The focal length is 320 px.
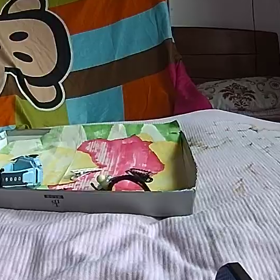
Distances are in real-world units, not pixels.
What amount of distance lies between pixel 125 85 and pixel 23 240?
4.453ft

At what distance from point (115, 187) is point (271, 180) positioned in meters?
0.206

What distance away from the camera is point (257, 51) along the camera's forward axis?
1.763m

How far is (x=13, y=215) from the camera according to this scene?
0.353 m

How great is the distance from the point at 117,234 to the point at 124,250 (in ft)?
0.116

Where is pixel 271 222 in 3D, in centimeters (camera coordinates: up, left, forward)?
(-7.7, -13.4, 29.6)

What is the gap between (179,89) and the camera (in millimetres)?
1477

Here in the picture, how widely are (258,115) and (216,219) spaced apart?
3.553 ft

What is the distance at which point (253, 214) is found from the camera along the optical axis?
1.043 ft

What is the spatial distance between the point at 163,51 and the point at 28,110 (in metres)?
0.716

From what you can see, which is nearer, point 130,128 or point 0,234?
point 0,234

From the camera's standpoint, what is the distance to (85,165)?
509mm

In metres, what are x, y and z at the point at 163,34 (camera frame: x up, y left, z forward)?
(0.529, -0.135, 1.573)

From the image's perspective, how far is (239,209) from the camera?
0.334 meters

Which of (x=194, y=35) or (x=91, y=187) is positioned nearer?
(x=91, y=187)

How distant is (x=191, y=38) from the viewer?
175.4 centimetres

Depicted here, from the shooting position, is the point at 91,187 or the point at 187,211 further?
the point at 91,187

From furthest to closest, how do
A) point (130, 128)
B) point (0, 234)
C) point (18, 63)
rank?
point (18, 63) > point (130, 128) > point (0, 234)

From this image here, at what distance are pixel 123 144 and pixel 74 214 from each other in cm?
22.7

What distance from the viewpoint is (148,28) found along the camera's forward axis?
160.8cm

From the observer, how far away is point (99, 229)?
1.047ft

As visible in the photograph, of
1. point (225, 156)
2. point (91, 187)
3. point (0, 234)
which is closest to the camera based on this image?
point (0, 234)

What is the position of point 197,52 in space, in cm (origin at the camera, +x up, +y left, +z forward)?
(48.7, -33.5, 176.1)
